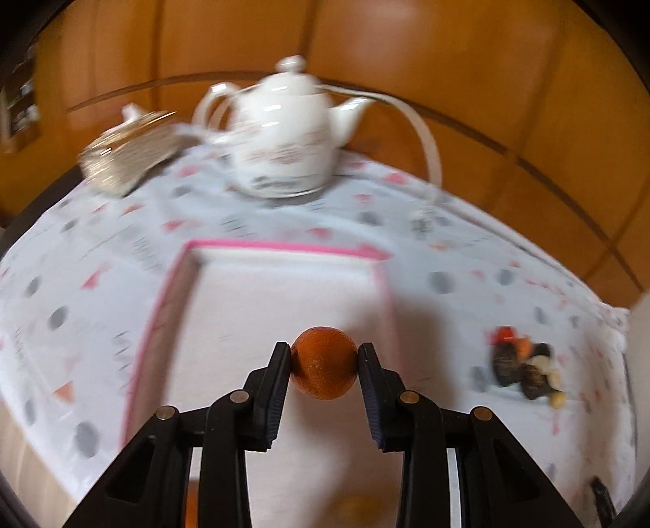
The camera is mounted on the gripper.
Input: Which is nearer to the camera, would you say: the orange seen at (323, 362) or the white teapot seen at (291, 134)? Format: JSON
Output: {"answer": "orange"}
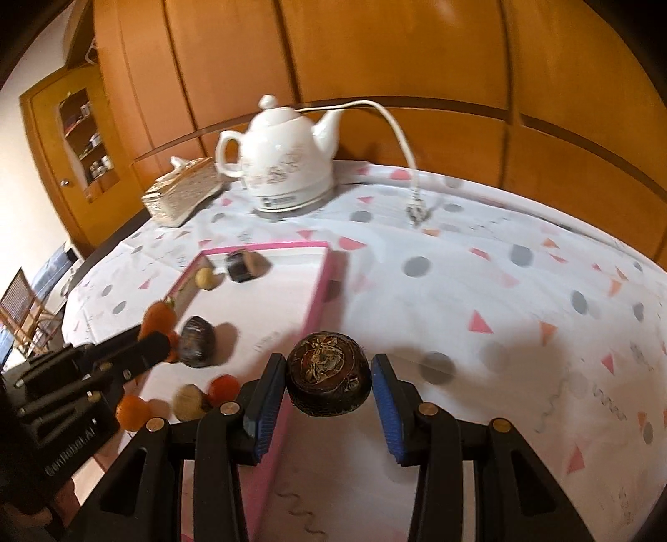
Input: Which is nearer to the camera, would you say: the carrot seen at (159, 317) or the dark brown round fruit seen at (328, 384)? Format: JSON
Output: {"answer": "dark brown round fruit"}
